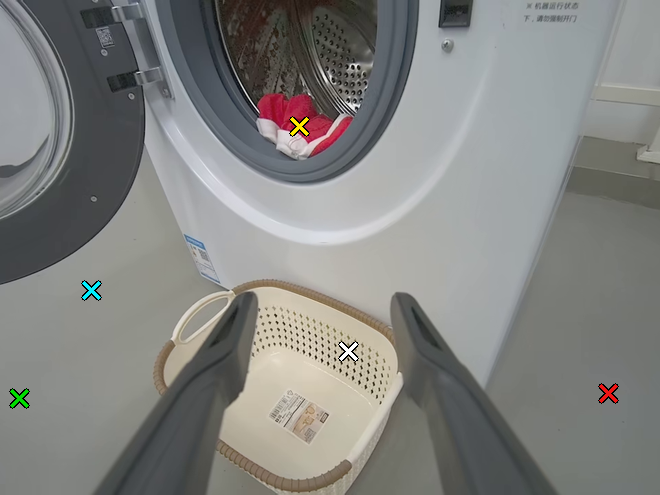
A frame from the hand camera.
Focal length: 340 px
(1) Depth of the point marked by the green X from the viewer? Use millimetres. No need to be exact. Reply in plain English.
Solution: 544 mm or so.
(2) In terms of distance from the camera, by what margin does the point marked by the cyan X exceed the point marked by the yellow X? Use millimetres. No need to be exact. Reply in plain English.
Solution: It's 317 mm farther away.
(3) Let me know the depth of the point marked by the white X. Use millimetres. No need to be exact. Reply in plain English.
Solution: It's roughly 492 mm from the lens.
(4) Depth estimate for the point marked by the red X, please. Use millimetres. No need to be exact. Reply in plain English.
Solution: 480 mm or so.
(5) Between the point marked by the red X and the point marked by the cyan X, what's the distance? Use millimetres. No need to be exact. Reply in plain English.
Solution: Approximately 1005 mm.
